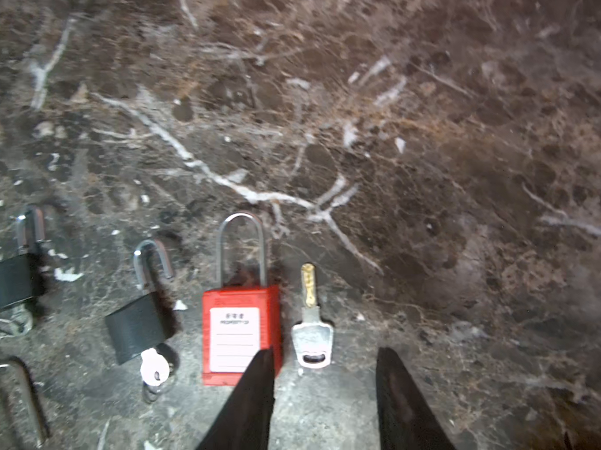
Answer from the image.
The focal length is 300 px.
To list the thin metal key at x=313, y=333 after the black padlock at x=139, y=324 when naming things across the image from one edge to the other, which edge, right or left, do you begin at? Left.
Moving from the thin metal key at x=313, y=333 to the black padlock, does the horizontal pixel coordinate increase? No.
